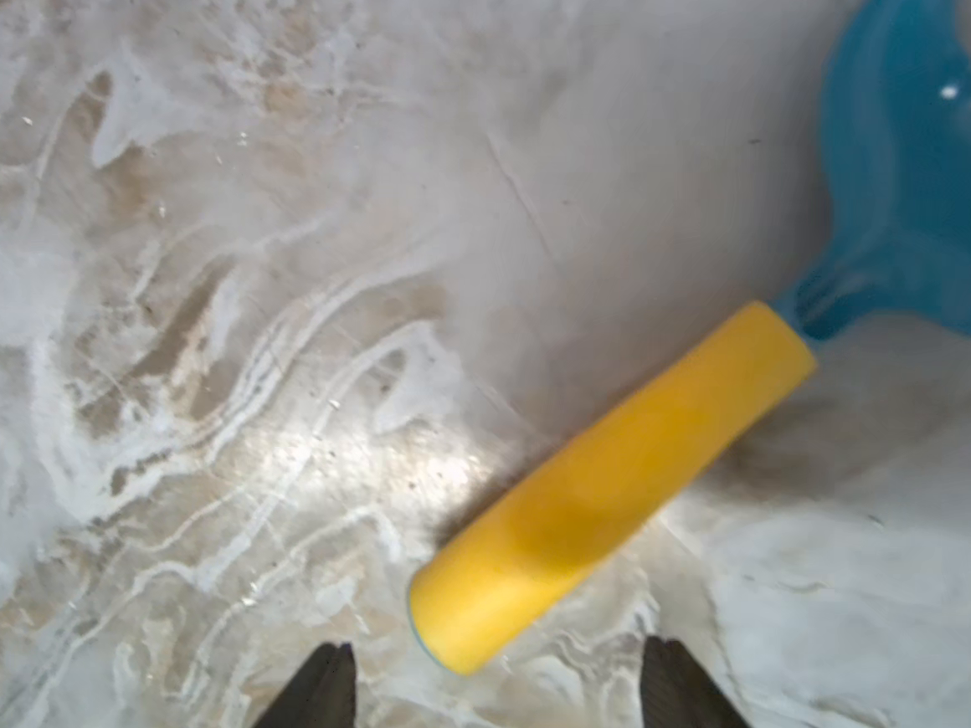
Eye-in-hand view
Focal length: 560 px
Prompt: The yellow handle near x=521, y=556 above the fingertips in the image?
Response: Yes.

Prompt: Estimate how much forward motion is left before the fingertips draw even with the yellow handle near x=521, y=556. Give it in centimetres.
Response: That'd be 2.8 cm.

